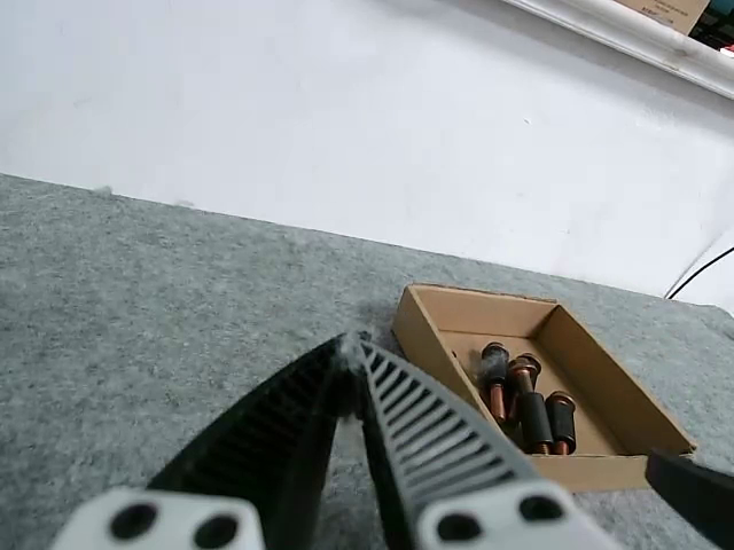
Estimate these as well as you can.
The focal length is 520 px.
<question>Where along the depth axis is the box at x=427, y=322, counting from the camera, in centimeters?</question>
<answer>35.0</answer>
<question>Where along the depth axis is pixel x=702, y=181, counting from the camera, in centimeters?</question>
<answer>58.1</answer>
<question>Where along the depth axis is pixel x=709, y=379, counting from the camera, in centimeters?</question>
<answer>50.2</answer>
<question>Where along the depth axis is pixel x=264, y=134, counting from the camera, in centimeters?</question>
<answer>43.9</answer>
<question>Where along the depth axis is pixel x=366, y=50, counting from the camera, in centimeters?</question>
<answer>41.9</answer>
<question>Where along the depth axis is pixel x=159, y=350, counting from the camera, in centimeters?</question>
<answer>30.4</answer>
